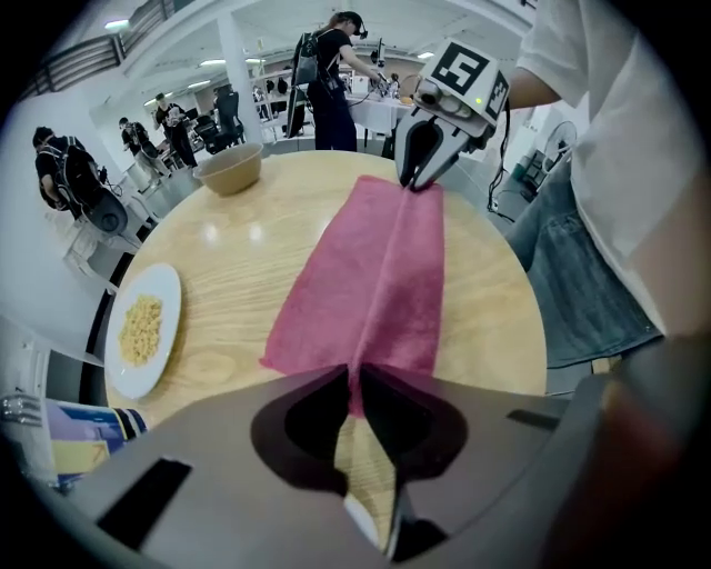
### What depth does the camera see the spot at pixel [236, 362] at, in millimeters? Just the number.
108

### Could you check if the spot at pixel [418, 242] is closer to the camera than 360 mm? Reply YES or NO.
YES

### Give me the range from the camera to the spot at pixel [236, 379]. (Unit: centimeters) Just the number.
10.2

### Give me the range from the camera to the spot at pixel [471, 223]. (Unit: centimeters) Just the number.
21.0

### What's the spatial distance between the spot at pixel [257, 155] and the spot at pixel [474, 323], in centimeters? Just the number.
34.8

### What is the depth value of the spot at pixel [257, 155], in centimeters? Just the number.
18.8

